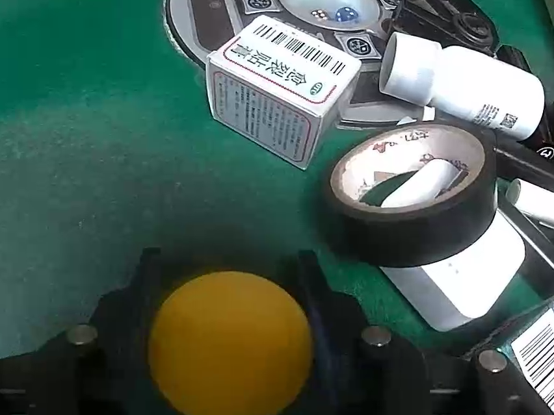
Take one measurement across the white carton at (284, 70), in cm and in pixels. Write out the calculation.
True size ≈ 4.7 cm
Edge pixels: (246, 137), (306, 33)
Apparent size = √((306 − 246)² + (137 − 33)²) = 120 px
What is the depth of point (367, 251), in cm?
11.4
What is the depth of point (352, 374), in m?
0.071
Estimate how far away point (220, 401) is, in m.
0.085
